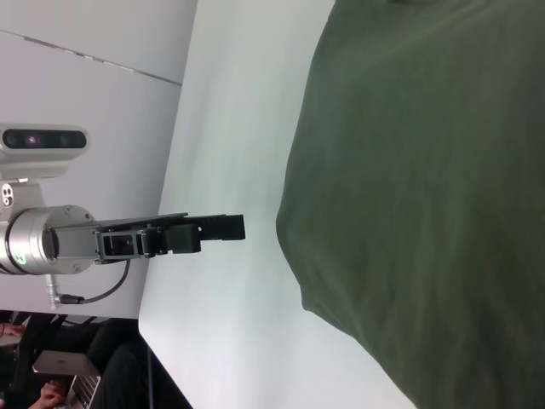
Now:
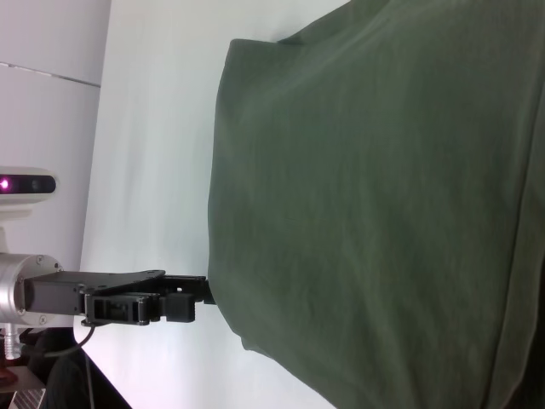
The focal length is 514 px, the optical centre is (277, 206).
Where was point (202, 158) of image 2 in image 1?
[282, 158]
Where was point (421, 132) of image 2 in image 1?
out of view
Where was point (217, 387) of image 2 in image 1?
[285, 396]
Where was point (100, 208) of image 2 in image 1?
[173, 203]
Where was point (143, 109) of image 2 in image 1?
[223, 106]
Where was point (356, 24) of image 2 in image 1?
[472, 16]
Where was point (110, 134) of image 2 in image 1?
[187, 130]
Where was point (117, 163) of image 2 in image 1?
[193, 159]
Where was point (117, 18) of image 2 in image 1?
[201, 16]
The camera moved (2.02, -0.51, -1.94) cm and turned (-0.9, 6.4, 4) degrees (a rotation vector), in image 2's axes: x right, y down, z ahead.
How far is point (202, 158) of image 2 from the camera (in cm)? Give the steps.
Same point in image 1: (282, 158)
Lens distortion: small
With the camera's turn undone = (282, 158) rotated by (0.9, -6.4, -4) degrees = (221, 151)
Shift in x = 221 − 202 = 19 px
Pixels from centre = 221 − 277 = -56 px
Depth = (focal length × move right − pixels from centre × move ahead) ÷ shift = (514 × 2.02 − (-56) × (-1.94)) ÷ 19 = (1038.28 − 108.64) ÷ 19 = 929.64 ÷ 19 = 48.9 cm
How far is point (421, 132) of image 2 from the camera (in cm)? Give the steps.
Same point in image 1: out of view, so can't triangulate
Depth by eye ≈ 26.5 cm
